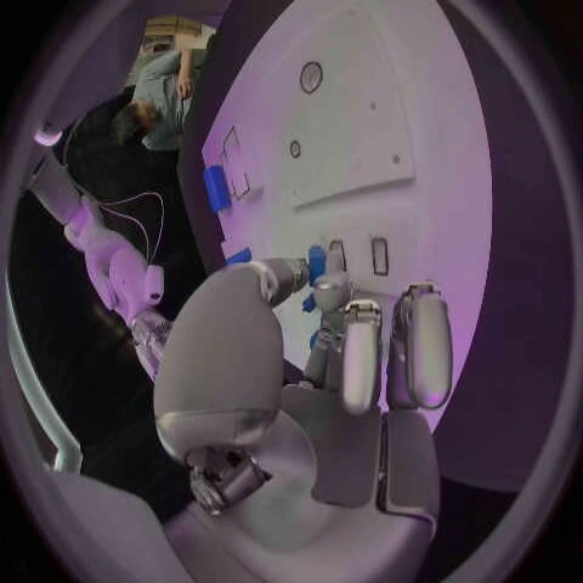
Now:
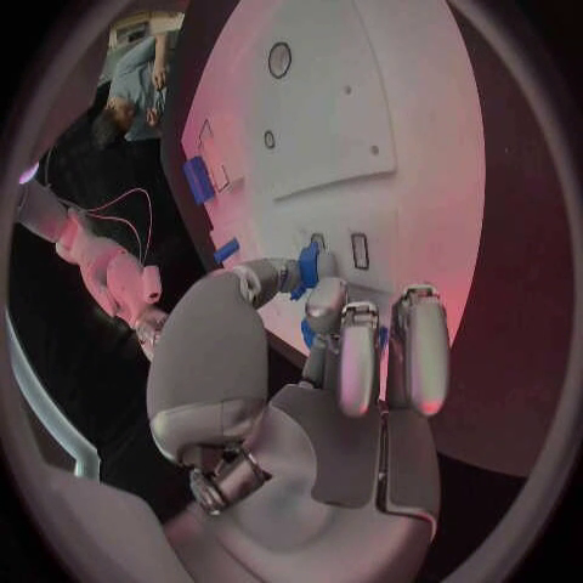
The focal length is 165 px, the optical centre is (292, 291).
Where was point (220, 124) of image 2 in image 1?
[245, 132]
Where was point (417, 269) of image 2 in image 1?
[433, 273]
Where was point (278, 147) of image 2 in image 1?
[303, 156]
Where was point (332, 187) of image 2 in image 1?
[353, 195]
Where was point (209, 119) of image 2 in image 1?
[236, 126]
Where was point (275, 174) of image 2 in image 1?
[298, 181]
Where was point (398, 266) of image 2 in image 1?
[416, 271]
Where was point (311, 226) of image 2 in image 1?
[331, 233]
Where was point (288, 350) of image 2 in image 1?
[292, 370]
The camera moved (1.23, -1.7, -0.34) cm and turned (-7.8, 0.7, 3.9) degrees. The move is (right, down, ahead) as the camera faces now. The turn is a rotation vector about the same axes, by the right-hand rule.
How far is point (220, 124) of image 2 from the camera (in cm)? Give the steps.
Match in image 1: (245, 132)
Lens distortion: too large to triangulate
Estimated depth ≈ 13.5 cm
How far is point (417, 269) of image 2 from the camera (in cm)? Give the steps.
Match in image 1: (433, 273)
Lens distortion: too large to triangulate
Estimated depth ≈ 9.3 cm
